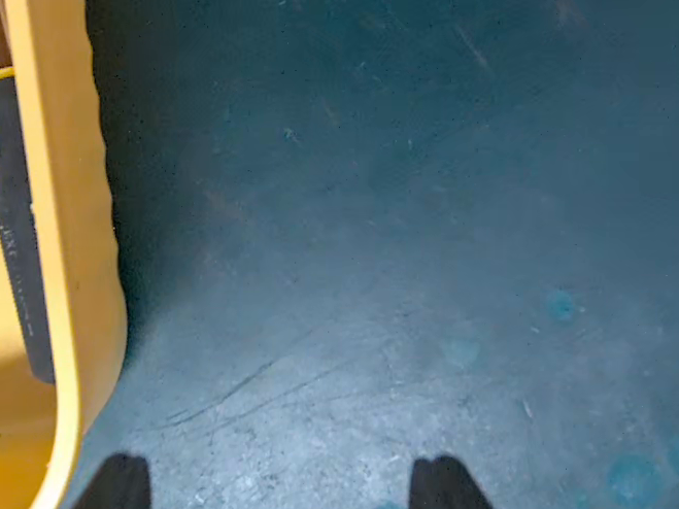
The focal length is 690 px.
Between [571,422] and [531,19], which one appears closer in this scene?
[531,19]

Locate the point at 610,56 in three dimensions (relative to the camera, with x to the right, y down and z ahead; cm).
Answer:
(8.5, -6.1, 22.8)

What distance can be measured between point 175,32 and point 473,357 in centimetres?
14.2

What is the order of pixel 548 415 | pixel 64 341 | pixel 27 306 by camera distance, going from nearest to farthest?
pixel 64 341 → pixel 27 306 → pixel 548 415

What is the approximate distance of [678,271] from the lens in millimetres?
239

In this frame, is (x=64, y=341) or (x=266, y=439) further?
(x=266, y=439)

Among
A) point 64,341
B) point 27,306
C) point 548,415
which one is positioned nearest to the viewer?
point 64,341

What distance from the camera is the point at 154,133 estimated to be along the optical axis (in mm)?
233

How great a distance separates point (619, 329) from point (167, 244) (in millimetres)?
149

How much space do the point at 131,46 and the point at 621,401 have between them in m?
0.194

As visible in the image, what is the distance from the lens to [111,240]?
0.749 feet

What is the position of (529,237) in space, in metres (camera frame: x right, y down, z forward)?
(0.060, -0.007, 0.238)

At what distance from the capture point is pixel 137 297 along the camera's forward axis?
0.243 metres

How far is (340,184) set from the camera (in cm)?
23.6

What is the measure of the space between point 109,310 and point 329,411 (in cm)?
8.1

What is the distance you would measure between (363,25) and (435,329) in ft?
0.318

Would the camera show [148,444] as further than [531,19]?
Yes

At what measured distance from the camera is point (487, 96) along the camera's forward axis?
0.230 metres

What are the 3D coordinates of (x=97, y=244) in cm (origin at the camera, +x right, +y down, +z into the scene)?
(-7.6, -0.3, 21.1)

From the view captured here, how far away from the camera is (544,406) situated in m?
0.247

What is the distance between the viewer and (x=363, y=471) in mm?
251

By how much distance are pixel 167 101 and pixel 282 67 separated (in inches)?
1.65

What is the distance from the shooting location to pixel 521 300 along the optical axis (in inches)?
9.49
